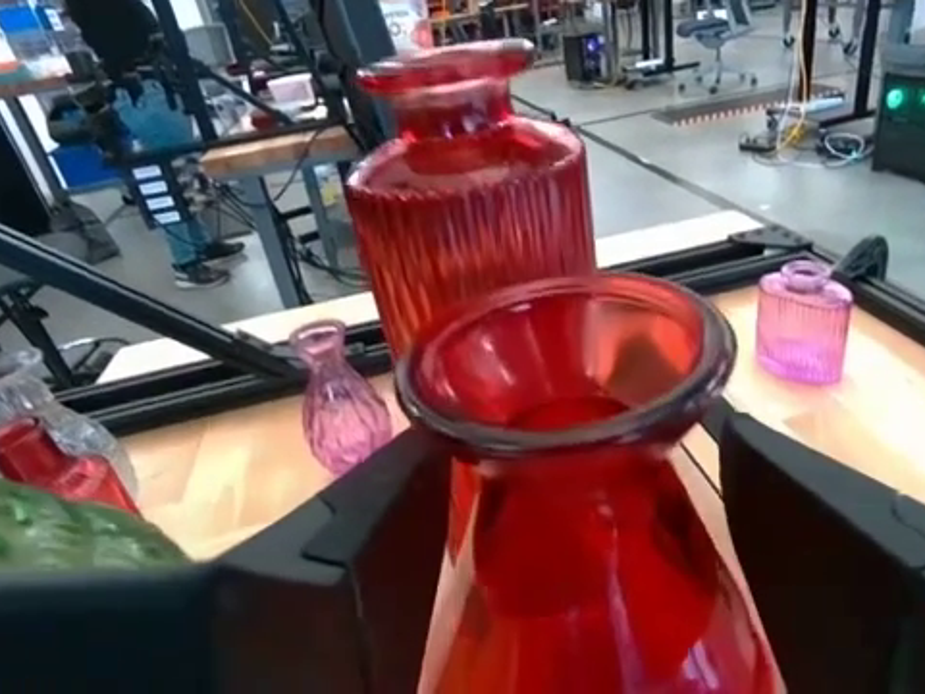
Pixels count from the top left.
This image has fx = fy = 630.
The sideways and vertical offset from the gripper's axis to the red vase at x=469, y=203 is 1.9 cm left and 4.0 cm up.
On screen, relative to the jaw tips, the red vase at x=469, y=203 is higher.
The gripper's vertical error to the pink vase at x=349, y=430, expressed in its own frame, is 15.2 cm down.
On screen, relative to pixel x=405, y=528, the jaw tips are higher.
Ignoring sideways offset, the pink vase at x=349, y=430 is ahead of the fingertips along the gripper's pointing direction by 28.5 cm.
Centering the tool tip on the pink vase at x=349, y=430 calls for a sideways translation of 12.5 cm left.
